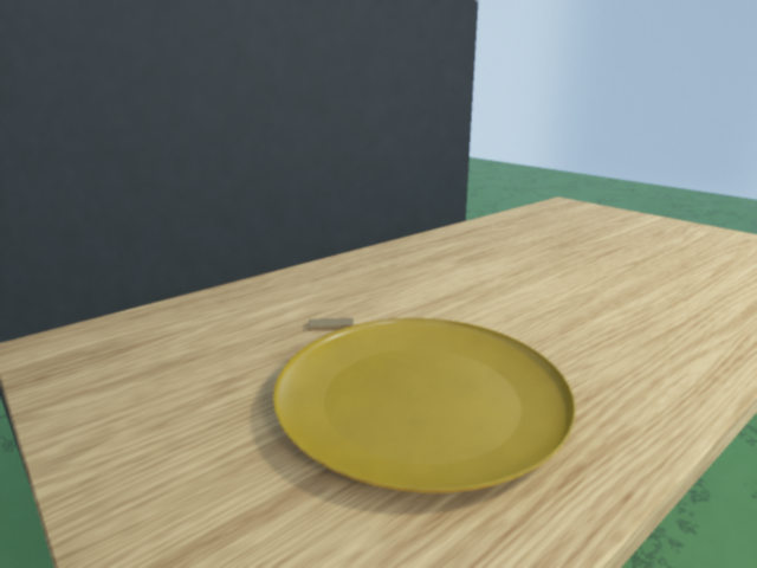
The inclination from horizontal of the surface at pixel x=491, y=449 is 4 degrees.
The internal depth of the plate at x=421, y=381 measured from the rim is 17 mm.
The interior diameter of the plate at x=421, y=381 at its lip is 268 mm.
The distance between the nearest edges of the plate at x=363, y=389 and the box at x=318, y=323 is 26 mm.
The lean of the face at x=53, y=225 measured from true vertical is 0 degrees.
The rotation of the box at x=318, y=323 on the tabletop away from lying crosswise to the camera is 3 degrees.
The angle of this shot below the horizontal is 22 degrees.
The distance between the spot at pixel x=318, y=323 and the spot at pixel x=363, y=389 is 146 mm.
